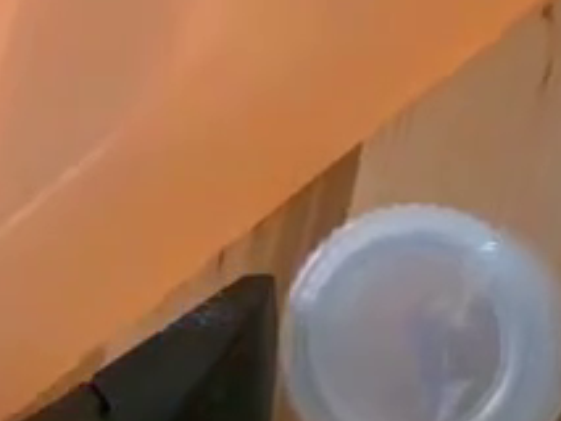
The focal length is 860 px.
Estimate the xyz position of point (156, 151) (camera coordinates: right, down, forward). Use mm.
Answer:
(-26, -13, 184)

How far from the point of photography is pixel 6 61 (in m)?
0.204

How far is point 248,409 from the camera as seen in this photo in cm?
9.3

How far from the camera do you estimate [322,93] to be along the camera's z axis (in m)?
0.173

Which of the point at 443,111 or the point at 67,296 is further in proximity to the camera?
the point at 67,296

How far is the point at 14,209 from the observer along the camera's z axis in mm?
195

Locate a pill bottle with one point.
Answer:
(427,346)

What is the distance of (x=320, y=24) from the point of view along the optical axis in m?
0.177

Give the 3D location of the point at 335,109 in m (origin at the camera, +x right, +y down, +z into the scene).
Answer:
(0.011, -0.021, 0.172)

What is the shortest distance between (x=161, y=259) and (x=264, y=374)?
0.264ft

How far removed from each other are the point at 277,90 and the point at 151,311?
2.05 inches

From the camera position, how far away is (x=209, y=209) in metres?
0.178

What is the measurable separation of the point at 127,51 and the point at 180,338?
0.387 feet

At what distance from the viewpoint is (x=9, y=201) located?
19.6cm

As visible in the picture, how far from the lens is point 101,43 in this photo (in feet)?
0.642

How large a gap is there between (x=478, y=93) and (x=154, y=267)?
7.5cm
